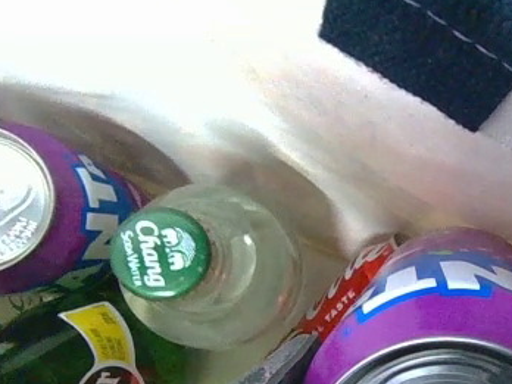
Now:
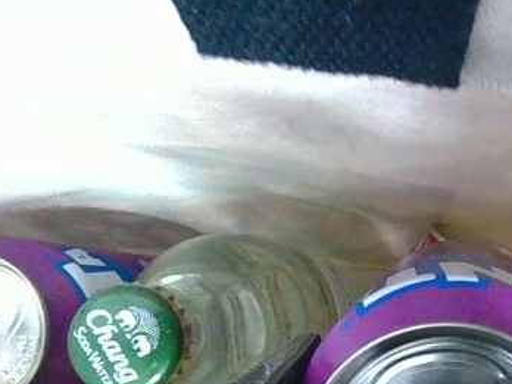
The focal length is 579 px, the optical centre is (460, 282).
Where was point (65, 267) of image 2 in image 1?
[77, 169]
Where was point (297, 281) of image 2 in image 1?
[287, 246]
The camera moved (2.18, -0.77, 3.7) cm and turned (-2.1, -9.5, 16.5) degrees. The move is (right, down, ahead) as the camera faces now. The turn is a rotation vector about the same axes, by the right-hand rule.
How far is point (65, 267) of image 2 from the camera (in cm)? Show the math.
Same point in image 1: (77, 169)
Lens distortion: too large to triangulate
Estimated depth ≈ 19.3 cm
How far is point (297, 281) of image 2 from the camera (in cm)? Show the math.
Same point in image 1: (287, 246)
Lens distortion: small
Corrected for the turn = (287, 246) rotated by (2.1, 9.5, -16.5) degrees = (380, 262)
Parallax in x = 380 − 297 = 83 px
Pixels from centre = 380 − 460 = -80 px
Depth = (focal length × move right − pixels from centre × move ahead) ÷ parallax = (579 × 2.18 − (-80) × 3.7) ÷ 83 = (1262.22 − (-296)) ÷ 83 = 1558.22 ÷ 83 = 18.8 cm
